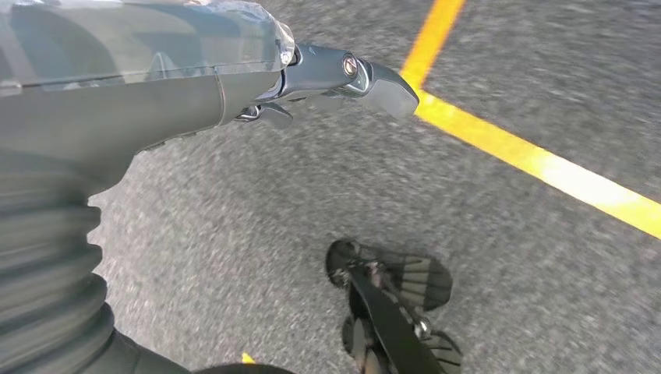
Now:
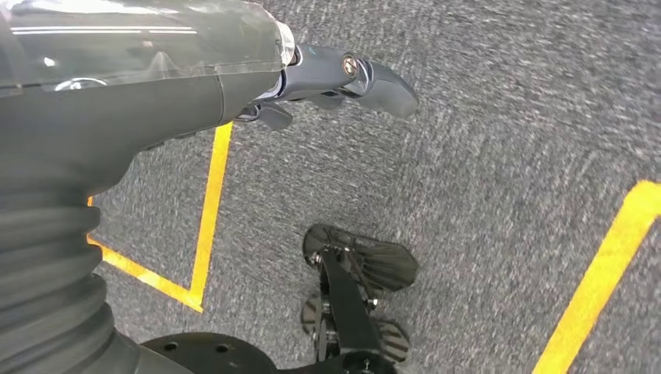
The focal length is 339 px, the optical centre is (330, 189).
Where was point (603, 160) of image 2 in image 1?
out of view
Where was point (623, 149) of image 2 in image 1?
out of view
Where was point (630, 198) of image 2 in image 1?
out of view
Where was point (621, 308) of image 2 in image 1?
out of view
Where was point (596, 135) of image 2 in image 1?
out of view
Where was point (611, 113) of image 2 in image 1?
out of view
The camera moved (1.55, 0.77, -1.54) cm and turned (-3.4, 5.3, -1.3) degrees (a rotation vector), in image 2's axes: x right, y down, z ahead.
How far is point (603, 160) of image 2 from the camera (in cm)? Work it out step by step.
Same point in image 1: out of view, so can't triangulate
Depth ≈ 26.6 cm
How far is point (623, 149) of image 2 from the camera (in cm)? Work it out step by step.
Same point in image 1: out of view, so can't triangulate
Depth ≈ 26.0 cm
